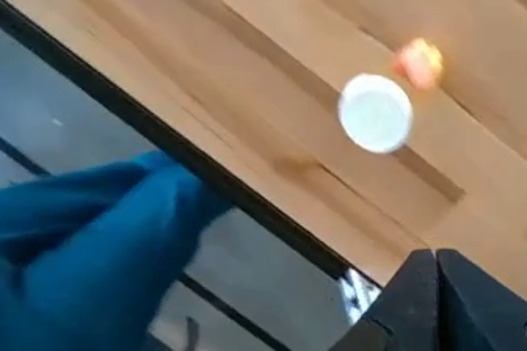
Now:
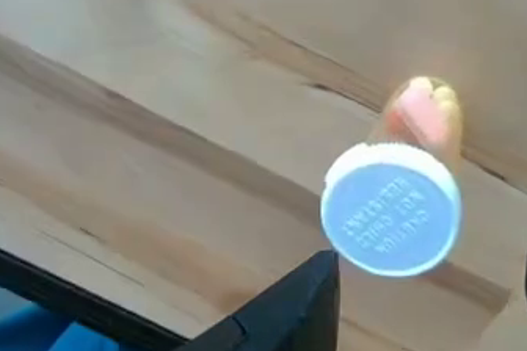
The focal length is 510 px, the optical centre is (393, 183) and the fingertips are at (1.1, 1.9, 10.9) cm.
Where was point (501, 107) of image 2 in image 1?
[471, 64]
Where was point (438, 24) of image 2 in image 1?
[441, 5]
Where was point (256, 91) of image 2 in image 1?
[322, 25]
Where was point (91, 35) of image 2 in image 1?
out of view
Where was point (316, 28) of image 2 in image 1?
out of view
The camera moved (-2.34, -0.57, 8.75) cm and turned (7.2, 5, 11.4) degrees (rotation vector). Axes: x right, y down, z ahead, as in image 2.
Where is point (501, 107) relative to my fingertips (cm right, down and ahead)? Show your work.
Same point in image 1: (471, 64)
Lens distortion: small
Corrected for the turn = (471, 64) rotated by (-7.2, -5, -11.4) degrees = (407, 122)
Parallax in x = 407 - 501 = -94 px
Pixels from centre = 407 - 393 = 14 px
Depth = (focal length * move right - pixels from centre * move ahead) / parallax = (510 * (-2.34) - 14 * 8.75) / (-94) = (-1193.4 - 122.5) / (-94) = -1315.9 / (-94) = 14.0 cm
Right of the camera = (x - centre x) * depth / focal length = (501 - 393) * 14.0 / 510 = 3.0 cm
Down from the camera = (y - centre y) * depth / focal length = (107 - 183) * 14.0 / 510 = -2.1 cm
From the fingertips = (right, down, depth) - fingertips = (3.0, -2.1, 14.0) - (1.1, 1.9, 10.9) = (1.9, -4.0, 3.1) cm
Between the fingers? no
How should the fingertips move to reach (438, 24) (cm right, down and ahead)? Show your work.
Same point in image 1: (441, 5)
Lens distortion: small
Corrected for the turn = (441, 5) rotated by (-7.2, -5, -11.4) degrees = (367, 73)
Parallax in x = 367 - 438 = -71 px
Pixels from centre = 367 - 393 = -26 px
Depth = (focal length * move right - pixels from centre * move ahead) / parallax = (510 * (-2.34) - (-26) * 8.75) / (-71) = (-1193.4 - (-227.5)) / (-71) = -965.9 / (-71) = 13.6 cm
Right of the camera = (x - centre x) * depth / focal length = (438 - 393) * 13.6 / 510 = 1.2 cm
Down from the camera = (y - centre y) * depth / focal length = (24 - 183) * 13.6 / 510 = -4.2 cm
From the fingertips = (right, down, depth) - fingertips = (1.2, -4.2, 13.6) - (1.1, 1.9, 10.9) = (0.1, -6.1, 2.7) cm
Between the fingers? no
